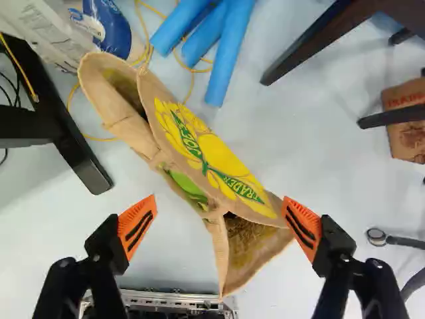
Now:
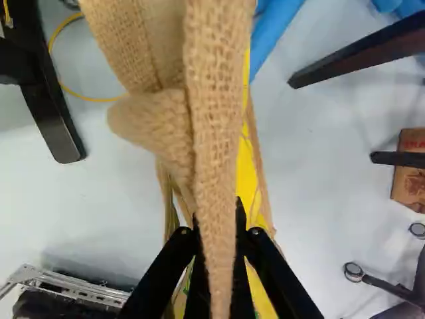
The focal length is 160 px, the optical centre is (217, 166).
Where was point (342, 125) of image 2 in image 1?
[321, 104]
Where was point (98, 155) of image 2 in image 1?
[122, 181]
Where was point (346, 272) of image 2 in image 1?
[369, 238]
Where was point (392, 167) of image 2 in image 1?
[383, 128]
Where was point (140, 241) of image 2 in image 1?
[171, 246]
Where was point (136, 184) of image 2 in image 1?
[157, 198]
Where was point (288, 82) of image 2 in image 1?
[260, 82]
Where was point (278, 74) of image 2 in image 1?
[250, 78]
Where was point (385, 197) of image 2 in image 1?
[386, 157]
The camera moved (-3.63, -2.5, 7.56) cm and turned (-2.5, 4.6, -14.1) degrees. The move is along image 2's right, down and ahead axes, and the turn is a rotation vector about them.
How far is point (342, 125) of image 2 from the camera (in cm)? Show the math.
In image 1: (321, 104)
Lens distortion: small
Without the rotation = (321, 104) rotated by (2.5, -4.6, 14.1) degrees = (317, 124)
Shift in x = 317 − 342 = -25 px
Pixels from centre = 317 − 217 = 100 px
Depth = (focal length × move right − pixels from centre × move ahead) ÷ shift = (160 × (-3.63) − 100 × 7.56) ÷ (-25) = (-580.8 − 756) ÷ (-25) = -1336.8 ÷ (-25) = 53.5 cm
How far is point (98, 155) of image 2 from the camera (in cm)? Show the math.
In image 1: (122, 181)
Lens distortion: small
Without the rotation = (122, 181) rotated by (2.5, -4.6, 14.1) degrees = (104, 148)
Shift in y = 148 − 155 = -7 px, too small to triangulate
Depth ≈ 44.9 cm
